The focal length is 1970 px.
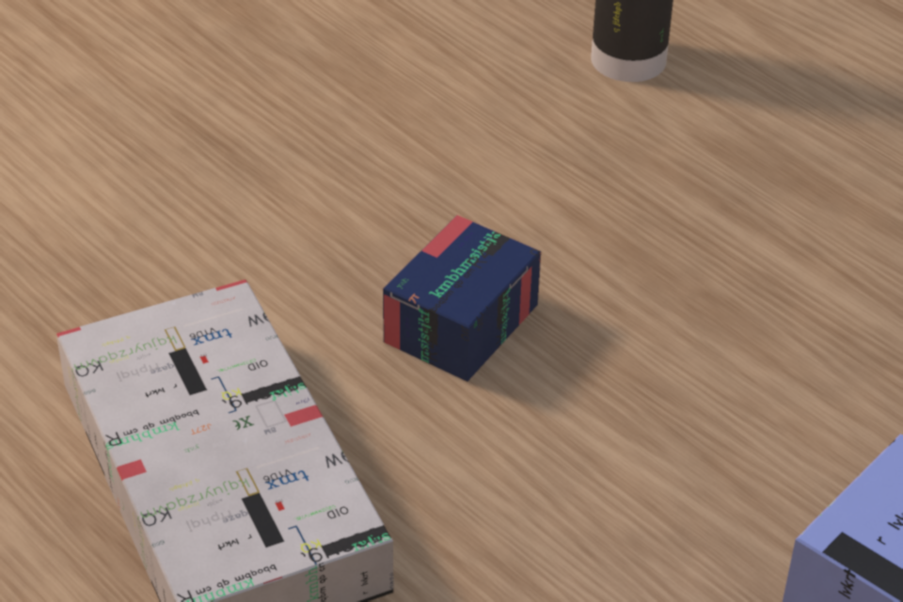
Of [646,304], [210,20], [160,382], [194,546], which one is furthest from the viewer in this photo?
[210,20]

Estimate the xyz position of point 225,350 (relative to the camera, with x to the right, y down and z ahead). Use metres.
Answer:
(-0.106, 0.023, 0.921)

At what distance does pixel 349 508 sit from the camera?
33.53 inches

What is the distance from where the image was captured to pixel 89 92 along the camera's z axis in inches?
44.26

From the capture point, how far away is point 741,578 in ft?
2.867

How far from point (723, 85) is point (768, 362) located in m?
0.227

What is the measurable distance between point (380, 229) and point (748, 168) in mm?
208

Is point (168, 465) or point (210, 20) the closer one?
point (168, 465)

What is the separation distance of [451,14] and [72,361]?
0.381m

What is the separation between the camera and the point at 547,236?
1.040 m

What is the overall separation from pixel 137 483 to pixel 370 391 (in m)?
0.140

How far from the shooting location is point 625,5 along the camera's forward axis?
1105mm

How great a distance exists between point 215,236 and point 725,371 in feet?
0.903

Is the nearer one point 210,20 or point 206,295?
point 206,295

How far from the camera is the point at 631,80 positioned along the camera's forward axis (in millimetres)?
1139

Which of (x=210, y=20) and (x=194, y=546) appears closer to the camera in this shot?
(x=194, y=546)

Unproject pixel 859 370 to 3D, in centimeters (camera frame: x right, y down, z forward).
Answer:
(20.0, 3.4, 97.0)

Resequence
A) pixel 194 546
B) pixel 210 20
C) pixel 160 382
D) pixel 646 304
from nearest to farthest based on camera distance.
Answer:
pixel 194 546
pixel 160 382
pixel 646 304
pixel 210 20

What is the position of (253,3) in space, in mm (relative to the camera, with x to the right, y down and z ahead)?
(-120, -180, 1192)

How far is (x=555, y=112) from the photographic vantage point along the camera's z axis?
111.8 centimetres

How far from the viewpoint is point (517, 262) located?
96.7 centimetres

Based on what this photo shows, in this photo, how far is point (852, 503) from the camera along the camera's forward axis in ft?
2.316

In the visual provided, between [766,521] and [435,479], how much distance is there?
0.152 meters
